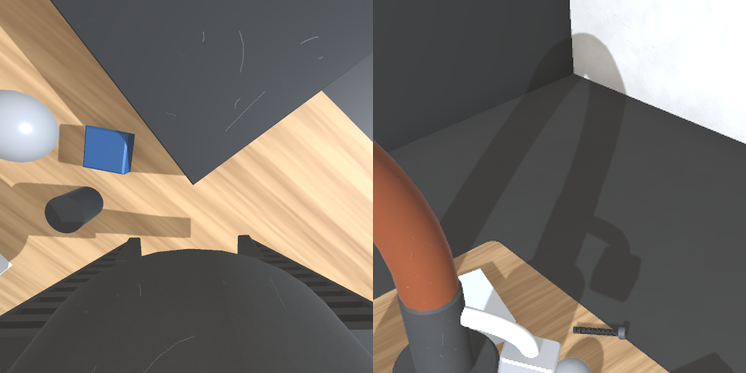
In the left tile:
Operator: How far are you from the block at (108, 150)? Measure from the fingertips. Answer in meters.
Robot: about 0.078 m
